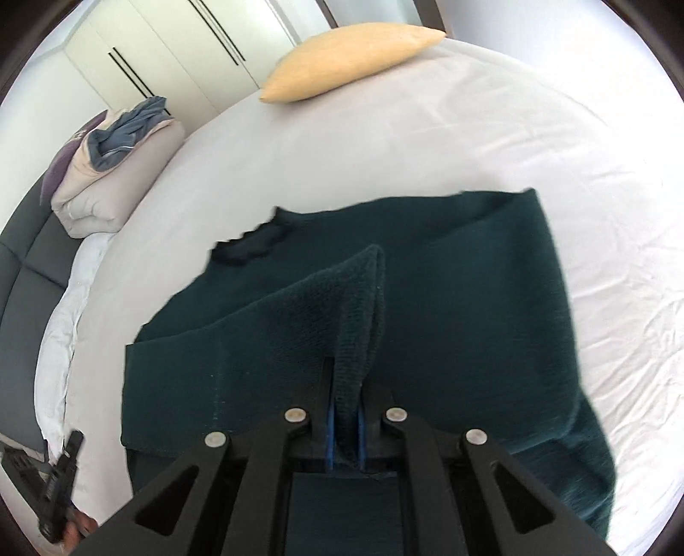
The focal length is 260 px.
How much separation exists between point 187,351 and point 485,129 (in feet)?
1.280

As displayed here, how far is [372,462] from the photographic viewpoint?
0.225 feet

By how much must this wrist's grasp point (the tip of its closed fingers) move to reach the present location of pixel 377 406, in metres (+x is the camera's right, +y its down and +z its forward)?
(0.011, 0.003, -0.040)

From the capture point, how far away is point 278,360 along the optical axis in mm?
170

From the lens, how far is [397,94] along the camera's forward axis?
1.056 feet

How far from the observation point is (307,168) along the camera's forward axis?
0.301 meters

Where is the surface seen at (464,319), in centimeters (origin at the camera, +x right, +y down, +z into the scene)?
(6.5, 1.3, 13.0)

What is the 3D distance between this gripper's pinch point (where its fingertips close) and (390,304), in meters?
0.047

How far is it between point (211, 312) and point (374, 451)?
212 mm

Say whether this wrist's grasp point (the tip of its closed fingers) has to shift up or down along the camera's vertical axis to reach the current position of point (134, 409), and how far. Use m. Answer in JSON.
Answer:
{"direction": "down", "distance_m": 0.106}

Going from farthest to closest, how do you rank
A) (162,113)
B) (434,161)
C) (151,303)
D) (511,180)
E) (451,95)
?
1. (162,113)
2. (151,303)
3. (451,95)
4. (434,161)
5. (511,180)

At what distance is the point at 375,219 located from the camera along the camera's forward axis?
0.192 meters

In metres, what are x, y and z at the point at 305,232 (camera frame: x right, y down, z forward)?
(-0.033, -0.055, 0.222)

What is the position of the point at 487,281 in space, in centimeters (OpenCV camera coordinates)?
(8.1, -0.8, 13.3)

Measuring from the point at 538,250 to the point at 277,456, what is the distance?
0.547 ft

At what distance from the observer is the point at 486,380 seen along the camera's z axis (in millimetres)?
111

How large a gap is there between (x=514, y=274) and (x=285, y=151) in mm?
364

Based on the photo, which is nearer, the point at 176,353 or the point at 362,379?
the point at 362,379

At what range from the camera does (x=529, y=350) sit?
4.21 inches

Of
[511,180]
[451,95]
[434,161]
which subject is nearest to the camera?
[511,180]

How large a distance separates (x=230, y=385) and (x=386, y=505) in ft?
0.469

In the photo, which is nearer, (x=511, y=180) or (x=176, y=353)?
(x=511, y=180)

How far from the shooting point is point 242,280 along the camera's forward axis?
232mm

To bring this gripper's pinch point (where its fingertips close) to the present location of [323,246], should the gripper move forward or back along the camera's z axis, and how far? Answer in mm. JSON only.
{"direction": "forward", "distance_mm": 77}

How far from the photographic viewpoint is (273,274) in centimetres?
21.7

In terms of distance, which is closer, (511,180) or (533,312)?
(533,312)

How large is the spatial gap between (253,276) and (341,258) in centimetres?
8.8
